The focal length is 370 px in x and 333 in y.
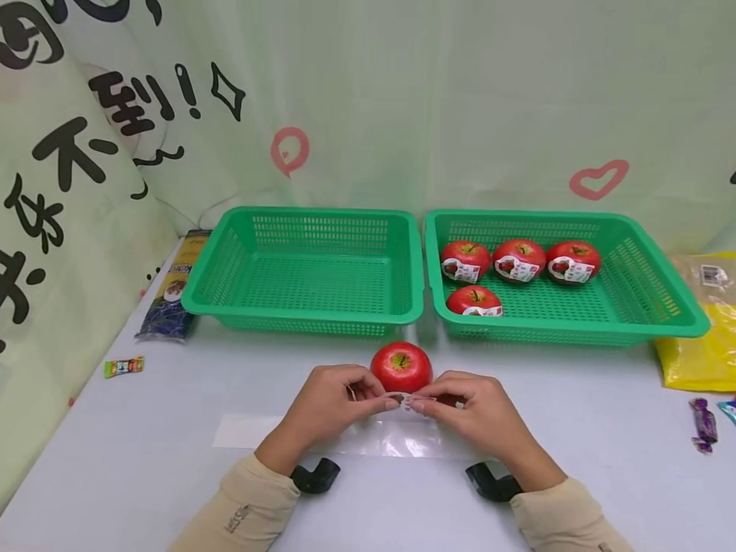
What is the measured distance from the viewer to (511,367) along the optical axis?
56.0 centimetres

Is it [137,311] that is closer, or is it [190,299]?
[190,299]

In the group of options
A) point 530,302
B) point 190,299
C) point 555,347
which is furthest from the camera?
point 530,302

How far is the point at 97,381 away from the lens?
52.8 centimetres

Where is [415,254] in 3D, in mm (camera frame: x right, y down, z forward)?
(74, -37, 595)

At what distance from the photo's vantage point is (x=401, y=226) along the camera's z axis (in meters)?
0.664

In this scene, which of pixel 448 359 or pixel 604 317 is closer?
pixel 448 359

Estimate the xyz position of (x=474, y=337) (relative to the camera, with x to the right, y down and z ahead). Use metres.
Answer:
(0.164, 0.107, 0.597)

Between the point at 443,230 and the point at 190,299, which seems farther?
the point at 443,230

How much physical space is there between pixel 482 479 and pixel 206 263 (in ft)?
1.636

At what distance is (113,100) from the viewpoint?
21.48 inches

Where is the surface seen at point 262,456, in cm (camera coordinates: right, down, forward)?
(-11.4, 21.8, 39.9)

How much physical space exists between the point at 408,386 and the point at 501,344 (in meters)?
0.195

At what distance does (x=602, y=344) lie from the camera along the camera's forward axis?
1.879 feet

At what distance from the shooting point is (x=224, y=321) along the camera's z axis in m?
0.562

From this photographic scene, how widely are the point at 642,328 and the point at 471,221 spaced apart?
11.87 inches

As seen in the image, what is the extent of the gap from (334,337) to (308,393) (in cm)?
17.5

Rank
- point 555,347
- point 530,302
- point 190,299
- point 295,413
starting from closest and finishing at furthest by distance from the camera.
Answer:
point 295,413, point 190,299, point 555,347, point 530,302

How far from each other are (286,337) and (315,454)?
20.4 centimetres

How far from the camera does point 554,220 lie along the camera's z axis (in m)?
0.680

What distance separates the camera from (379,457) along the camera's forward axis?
462 mm

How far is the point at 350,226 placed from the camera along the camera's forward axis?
0.694 metres

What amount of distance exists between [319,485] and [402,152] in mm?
523
